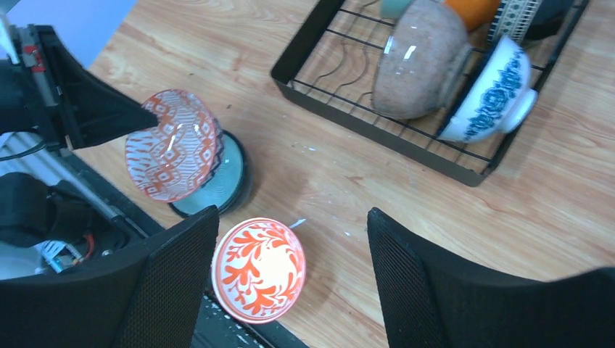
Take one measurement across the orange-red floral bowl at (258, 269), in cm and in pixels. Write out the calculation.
True size ≈ 11.5 cm
Opposite edges: (258, 217), (258, 323)
Size in the image = 323 − 217 = 106 px
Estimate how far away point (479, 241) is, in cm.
34.5
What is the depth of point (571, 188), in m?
0.334
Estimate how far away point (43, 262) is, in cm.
51.4
